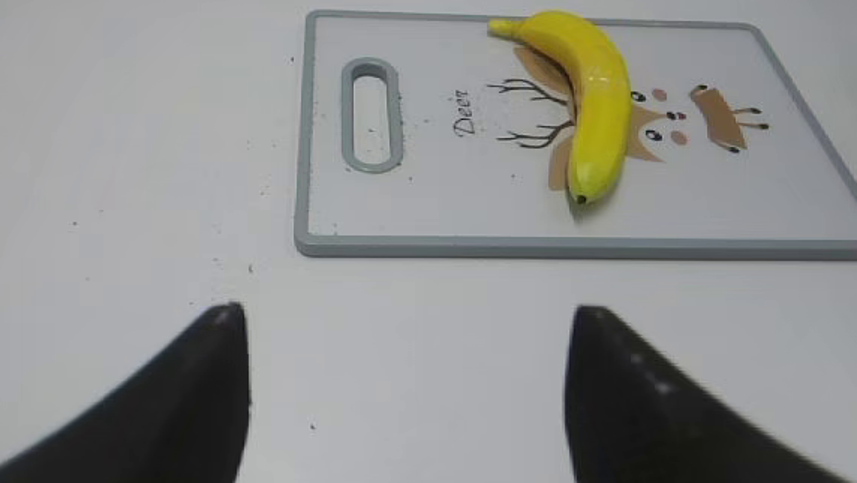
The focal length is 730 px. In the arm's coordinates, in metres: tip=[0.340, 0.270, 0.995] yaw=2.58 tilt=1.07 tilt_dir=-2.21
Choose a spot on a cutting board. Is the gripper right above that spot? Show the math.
Cutting board: at (361, 234)
Going straight down, the gripper lands: below the image
Error right in the image ≈ 0.012 m
Error up in the image ≈ 0.194 m
Image right, in the arm's axes = (cos(yaw), sin(yaw)) = (cos(2.58), sin(2.58)) = (-0.846, 0.533)
Image up, in the arm's axes = (-sin(yaw), cos(yaw)) = (-0.533, -0.846)
Move = error right × image right + error up × image up = 0.012 × (-0.846, 0.533) + 0.194 × (-0.533, -0.846) = (-0.114, -0.158) m
New position = tip + move = (0.340, 0.270) + (-0.114, -0.158) = (0.226, 0.112) m
Distance to move = √((-0.114)² + (-0.158)²) = 0.195 m
Lined up (within 0.02 m)? 0.195 ≥ 0.02, so no
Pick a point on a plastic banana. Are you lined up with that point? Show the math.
Plastic banana: at (589, 105)
Going straight down, the gripper lands: below the image
Error right in the image ≈ 0.150 m
Error up in the image ≈ 0.285 m
Image right, in the arm's axes = (cos(yaw), sin(yaw)) = (cos(2.58), sin(2.58)) = (-0.846, 0.533)
Image up, in the arm's axes = (-sin(yaw), cos(yaw)) = (-0.533, -0.846)
Move = error right × image right + error up × image up = 0.150 × (-0.846, 0.533) + 0.285 × (-0.533, -0.846) = (-0.279, -0.161) m
New position = tip + move = (0.340, 0.270) + (-0.279, -0.161) = (0.061, 0.109) m
Distance to move = √((-0.279)² + (-0.161)²) = 0.322 m
Lined up (within 0.02 m)? 0.322 ≥ 0.02, so no
